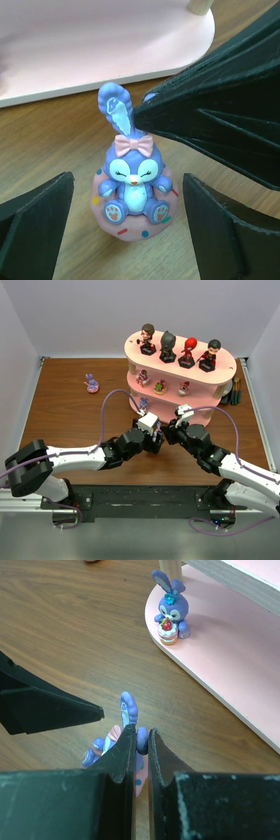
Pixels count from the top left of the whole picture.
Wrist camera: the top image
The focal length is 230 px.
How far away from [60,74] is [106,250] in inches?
7.73

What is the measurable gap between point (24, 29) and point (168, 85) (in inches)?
9.41

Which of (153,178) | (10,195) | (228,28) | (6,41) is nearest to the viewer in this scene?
(153,178)

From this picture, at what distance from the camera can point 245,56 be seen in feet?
0.265

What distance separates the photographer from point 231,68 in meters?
0.082

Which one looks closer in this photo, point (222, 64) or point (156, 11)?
point (222, 64)

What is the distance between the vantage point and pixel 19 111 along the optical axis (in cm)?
26.2

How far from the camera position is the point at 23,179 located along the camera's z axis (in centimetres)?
23.9

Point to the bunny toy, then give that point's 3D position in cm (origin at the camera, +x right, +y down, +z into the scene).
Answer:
(134, 189), at (-0.4, 3.0, 13.7)

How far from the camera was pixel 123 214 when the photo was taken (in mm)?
136

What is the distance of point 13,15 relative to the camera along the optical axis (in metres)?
0.268

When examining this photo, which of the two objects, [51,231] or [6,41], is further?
[6,41]

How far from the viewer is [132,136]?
12.6 cm

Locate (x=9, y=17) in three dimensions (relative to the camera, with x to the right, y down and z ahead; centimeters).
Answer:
(-15.4, -14.4, 26.6)

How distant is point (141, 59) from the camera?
0.915 feet

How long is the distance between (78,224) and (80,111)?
5.07 inches

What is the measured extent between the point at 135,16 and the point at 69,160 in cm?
20.6

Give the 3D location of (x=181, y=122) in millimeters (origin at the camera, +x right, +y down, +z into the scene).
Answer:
(20, -9, 109)
